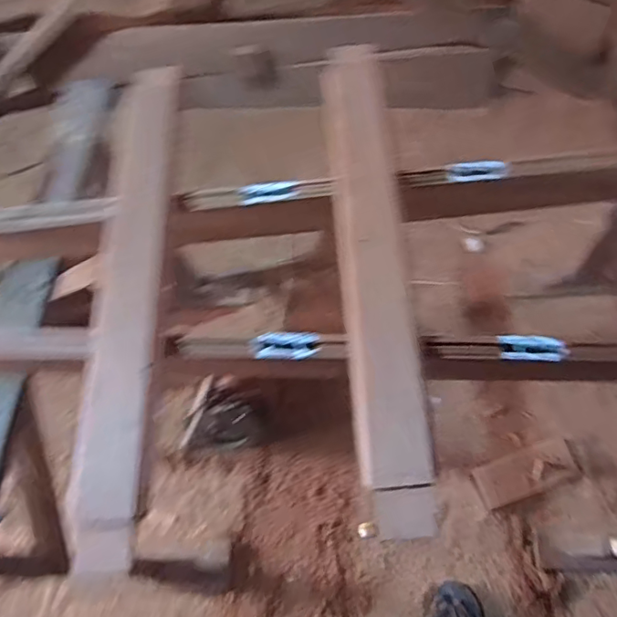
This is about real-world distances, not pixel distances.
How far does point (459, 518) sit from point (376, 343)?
0.89m

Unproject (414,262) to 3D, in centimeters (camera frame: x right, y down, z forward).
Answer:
(33.9, -14.6, 167.4)

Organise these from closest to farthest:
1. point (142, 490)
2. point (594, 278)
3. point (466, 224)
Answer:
point (142, 490)
point (594, 278)
point (466, 224)

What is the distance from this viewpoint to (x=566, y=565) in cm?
122.8

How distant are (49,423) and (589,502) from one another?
3.891 feet

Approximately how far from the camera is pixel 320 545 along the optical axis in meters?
1.35

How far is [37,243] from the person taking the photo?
3.209ft

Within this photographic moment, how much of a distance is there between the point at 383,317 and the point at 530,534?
93.7 cm

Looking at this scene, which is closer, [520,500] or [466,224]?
[520,500]

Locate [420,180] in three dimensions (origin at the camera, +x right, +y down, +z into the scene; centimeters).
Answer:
(16.6, -18.8, 77.5)

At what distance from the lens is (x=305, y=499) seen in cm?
140.8

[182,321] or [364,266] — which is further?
[182,321]

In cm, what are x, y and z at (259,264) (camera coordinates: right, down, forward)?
(-14.0, -13.6, 167.2)

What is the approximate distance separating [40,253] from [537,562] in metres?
1.23

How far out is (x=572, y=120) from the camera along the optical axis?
1797 millimetres

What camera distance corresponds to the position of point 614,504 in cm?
126.2

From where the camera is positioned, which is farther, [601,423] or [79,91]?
[601,423]

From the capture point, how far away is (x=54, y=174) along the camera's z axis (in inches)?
39.79

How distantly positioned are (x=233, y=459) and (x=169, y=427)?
19.1 cm

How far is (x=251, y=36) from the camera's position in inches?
65.99

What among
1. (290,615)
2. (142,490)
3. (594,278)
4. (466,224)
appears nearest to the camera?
(142,490)

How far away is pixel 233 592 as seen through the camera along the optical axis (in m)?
1.33

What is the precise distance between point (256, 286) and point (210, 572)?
2.554 feet
